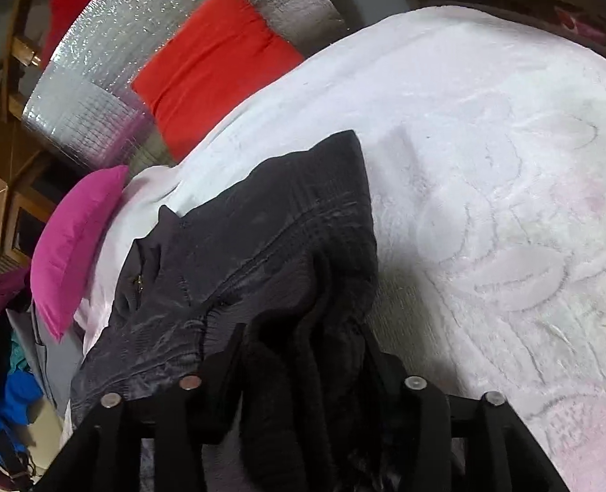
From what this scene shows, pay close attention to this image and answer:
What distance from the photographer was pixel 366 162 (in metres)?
0.201

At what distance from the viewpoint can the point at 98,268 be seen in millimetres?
492

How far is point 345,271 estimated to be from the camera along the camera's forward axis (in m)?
0.123

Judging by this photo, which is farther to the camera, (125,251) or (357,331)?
(125,251)

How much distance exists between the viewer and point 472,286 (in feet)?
0.392

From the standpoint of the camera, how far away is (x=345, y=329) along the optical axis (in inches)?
4.02

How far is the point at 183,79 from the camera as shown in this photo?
0.564 meters

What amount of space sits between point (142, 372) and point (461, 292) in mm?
217

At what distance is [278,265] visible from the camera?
14.3 cm

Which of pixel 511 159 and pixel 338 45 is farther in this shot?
pixel 338 45

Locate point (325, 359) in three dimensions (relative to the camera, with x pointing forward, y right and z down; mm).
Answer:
(92, 8, 40)

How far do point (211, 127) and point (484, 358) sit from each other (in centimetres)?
62.1

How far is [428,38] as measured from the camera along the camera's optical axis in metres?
0.245

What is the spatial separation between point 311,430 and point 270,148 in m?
0.298

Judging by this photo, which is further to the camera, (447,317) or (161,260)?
(161,260)

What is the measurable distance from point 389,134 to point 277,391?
198mm

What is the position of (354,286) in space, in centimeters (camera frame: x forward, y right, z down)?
(11.9, 2.3, 1.8)

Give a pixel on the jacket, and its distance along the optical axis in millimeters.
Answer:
(248, 233), 172 millimeters
